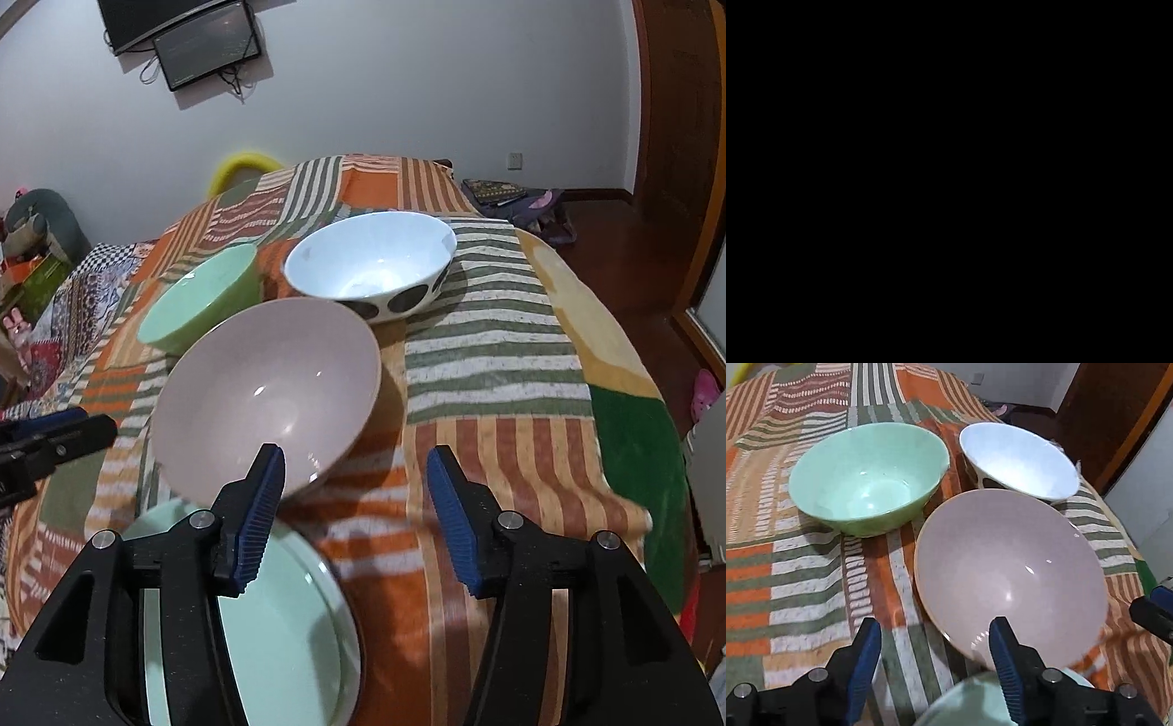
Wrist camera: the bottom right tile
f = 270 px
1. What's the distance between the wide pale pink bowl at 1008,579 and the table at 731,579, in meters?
0.261 m
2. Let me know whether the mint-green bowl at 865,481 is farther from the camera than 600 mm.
No
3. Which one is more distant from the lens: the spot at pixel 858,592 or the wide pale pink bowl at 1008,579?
The wide pale pink bowl at 1008,579
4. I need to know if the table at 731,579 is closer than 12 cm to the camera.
No
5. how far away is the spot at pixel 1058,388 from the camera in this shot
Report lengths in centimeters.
188.4 cm
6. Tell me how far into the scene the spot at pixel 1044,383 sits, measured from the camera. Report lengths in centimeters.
181.2 cm
